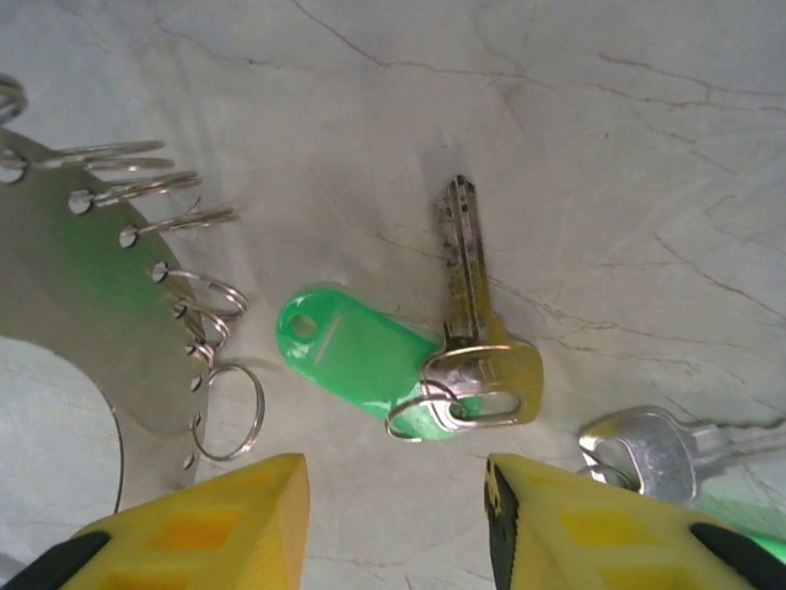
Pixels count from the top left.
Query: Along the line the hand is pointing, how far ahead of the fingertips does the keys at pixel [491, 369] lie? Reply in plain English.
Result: Depth-wise, along the approach, the keys at pixel [491, 369] lies in front of the fingers by 1.6 centimeters.
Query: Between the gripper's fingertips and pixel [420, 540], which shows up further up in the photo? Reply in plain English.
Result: In the photo, the gripper's fingertips appear further up.
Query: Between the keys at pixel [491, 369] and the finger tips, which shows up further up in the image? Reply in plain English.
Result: The keys at pixel [491, 369] is further up in the image.
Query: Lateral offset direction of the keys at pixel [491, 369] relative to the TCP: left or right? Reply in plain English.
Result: Relative to my fingers, the keys at pixel [491, 369] is on my right.
